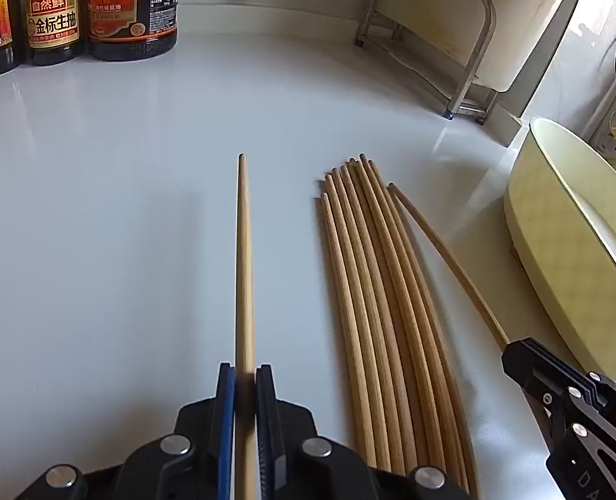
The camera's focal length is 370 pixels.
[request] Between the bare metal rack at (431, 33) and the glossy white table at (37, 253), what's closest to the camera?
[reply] the glossy white table
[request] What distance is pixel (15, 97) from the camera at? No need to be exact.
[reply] approximately 0.24 meters
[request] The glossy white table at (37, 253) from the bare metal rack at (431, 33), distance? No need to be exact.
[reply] approximately 0.48 meters
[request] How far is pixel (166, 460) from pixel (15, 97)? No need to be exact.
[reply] approximately 0.35 meters
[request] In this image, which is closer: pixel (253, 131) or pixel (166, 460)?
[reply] pixel (166, 460)
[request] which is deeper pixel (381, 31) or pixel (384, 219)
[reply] pixel (381, 31)
